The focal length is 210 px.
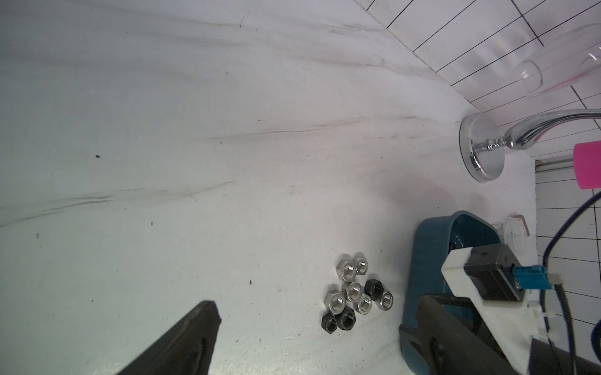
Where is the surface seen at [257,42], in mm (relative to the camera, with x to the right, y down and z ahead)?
(-65, -173, 268)

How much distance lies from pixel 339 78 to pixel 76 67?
0.294 m

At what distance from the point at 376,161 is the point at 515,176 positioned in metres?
0.497

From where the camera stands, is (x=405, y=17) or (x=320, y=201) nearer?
(x=320, y=201)

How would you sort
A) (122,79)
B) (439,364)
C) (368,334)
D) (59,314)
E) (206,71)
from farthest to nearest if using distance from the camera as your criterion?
(368,334) → (206,71) → (122,79) → (59,314) → (439,364)

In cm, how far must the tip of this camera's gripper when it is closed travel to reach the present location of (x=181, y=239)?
16.8

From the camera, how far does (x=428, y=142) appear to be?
1.332 ft

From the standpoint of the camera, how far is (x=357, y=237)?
0.305 metres

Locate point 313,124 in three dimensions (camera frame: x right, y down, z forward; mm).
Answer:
(8, -83, 293)

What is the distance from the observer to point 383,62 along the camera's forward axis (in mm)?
374

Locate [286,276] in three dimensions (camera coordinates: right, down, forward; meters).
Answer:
(-0.026, 0.100, 0.252)

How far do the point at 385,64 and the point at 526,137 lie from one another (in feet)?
1.009

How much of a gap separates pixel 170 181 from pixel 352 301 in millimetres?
253

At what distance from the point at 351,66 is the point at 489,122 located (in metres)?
0.371

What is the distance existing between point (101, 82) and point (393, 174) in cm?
37.5

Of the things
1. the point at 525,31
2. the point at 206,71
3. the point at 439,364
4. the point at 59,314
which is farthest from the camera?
the point at 525,31

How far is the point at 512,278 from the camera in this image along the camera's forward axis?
17.9cm

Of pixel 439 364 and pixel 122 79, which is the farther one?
pixel 122 79

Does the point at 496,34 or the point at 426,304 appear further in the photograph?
the point at 496,34

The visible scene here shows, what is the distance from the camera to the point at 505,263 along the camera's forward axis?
182 mm

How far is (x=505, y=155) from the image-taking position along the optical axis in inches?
21.63

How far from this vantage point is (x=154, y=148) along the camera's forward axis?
20.5 cm

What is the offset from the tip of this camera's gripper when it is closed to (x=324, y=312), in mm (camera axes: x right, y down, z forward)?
(20, 99, 174)

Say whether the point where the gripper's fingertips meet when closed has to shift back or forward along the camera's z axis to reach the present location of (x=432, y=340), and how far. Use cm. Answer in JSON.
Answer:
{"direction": "back", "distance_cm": 1.7}

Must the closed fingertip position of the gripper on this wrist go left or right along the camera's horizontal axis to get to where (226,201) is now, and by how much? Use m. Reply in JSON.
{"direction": "left", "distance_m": 0.089}

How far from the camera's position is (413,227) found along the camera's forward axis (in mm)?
362

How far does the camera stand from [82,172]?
0.590 feet
